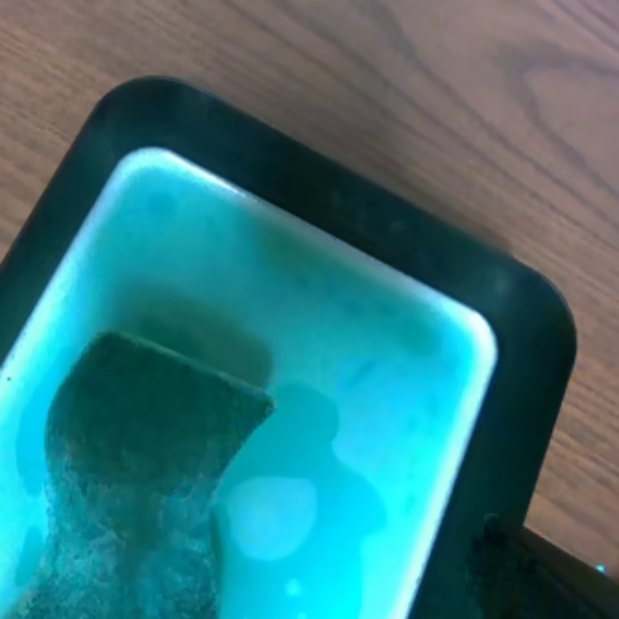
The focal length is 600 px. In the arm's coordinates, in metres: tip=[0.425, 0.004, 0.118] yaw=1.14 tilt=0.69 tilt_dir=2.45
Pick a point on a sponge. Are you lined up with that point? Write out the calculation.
Sponge: at (154, 499)
Spot straight below the gripper: (157, 503)
Gap right in the image ~ 0.000 m
Gap up in the image ~ 0.001 m
Image right, in the arm's axes = (cos(yaw), sin(yaw)) = (cos(1.14), sin(1.14)) = (0.418, 0.909)
Image up, in the arm's axes = (-sin(yaw), cos(yaw)) = (-0.909, 0.418)
Move = gap right * image right + gap up * image up = 0.000 * (0.418, 0.909) + 0.001 * (-0.909, 0.418) = (-0.001, 0.000) m
Target = tip + move = (0.425, 0.004) + (-0.001, 0.000) = (0.424, 0.004) m
Length of the move = sqrt((-0.001)**2 + 0.000**2) = 0.001 m
Lined up (within 0.02 m)? 0.001 < 0.02, so yes
